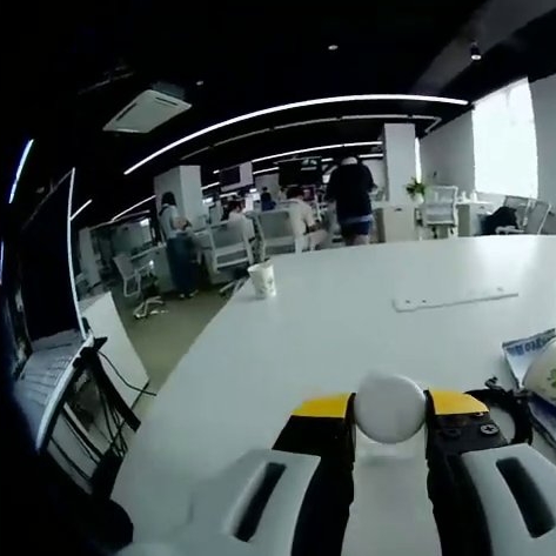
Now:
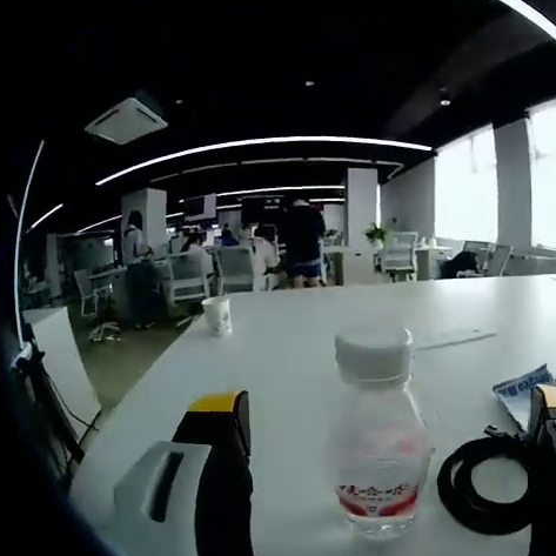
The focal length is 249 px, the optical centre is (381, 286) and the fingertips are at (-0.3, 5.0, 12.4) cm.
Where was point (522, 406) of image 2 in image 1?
[523, 365]
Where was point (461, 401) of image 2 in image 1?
[473, 353]
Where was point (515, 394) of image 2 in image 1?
[521, 353]
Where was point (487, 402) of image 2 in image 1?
[495, 357]
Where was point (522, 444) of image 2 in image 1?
[515, 400]
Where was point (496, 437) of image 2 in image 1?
[493, 390]
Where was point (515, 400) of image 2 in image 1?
[519, 359]
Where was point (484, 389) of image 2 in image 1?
[495, 345]
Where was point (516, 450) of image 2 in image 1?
[508, 404]
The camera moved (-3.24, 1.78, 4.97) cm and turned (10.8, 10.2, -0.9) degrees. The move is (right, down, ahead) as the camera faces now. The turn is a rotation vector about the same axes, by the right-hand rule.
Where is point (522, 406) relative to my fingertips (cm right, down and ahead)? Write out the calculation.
Same point in image 1: (523, 365)
Lens distortion: too large to triangulate
Depth by eye: about 26.3 cm
Right of the camera: about 18.6 cm
Down from the camera: about 15.8 cm
Offset = (right, down, depth) - fingertips = (18.6, 15.8, 26.3) - (-0.3, 5.0, 12.4) = (18.9, 10.8, 13.9) cm
Would closing now pinch that exact spot? no
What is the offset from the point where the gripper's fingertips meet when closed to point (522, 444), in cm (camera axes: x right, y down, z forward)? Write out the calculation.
Same point in image 1: (515, 400)
Lens distortion: too large to triangulate
Depth by eye: about 18.7 cm
Right of the camera: about 14.5 cm
Down from the camera: about 16.3 cm
Offset = (right, down, depth) - fingertips = (14.5, 16.3, 18.7) - (-0.3, 5.0, 12.4) = (14.8, 11.3, 6.3) cm
Would closing now pinch that exact spot? no
